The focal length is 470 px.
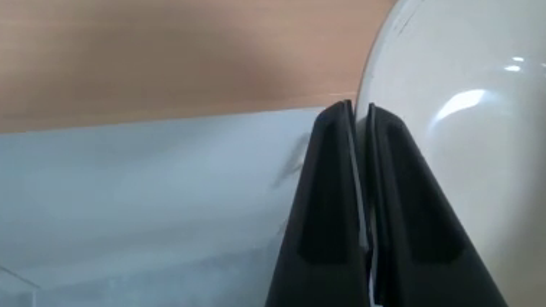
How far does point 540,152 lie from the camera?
0.168 meters

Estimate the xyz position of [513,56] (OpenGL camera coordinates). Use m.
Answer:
(0.087, 0.035, -0.161)

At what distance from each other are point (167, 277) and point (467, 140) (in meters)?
0.846

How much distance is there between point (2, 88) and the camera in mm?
247

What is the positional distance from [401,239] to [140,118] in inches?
8.00

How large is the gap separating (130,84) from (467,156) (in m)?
0.181

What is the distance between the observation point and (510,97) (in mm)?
167

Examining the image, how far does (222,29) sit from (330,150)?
0.213m

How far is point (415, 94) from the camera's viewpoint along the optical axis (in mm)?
154

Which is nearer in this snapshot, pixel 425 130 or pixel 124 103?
pixel 425 130

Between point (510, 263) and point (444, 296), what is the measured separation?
114mm

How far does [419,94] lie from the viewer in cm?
15.5

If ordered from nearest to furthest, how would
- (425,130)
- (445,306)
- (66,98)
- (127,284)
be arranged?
(445,306) < (425,130) < (66,98) < (127,284)

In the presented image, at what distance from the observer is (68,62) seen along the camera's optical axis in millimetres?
261

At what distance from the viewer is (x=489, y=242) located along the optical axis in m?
0.165

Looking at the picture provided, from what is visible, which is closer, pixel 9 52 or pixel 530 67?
pixel 530 67

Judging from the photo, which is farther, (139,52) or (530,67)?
(139,52)

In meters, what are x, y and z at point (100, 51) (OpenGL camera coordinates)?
(-0.094, 0.056, -0.268)

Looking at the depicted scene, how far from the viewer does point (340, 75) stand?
0.298 meters

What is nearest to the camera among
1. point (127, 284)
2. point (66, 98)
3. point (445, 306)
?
point (445, 306)

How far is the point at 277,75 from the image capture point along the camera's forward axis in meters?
0.287

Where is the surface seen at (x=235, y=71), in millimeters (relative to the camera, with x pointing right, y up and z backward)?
(-22, 49, -282)

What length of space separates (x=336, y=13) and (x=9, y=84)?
0.649 ft
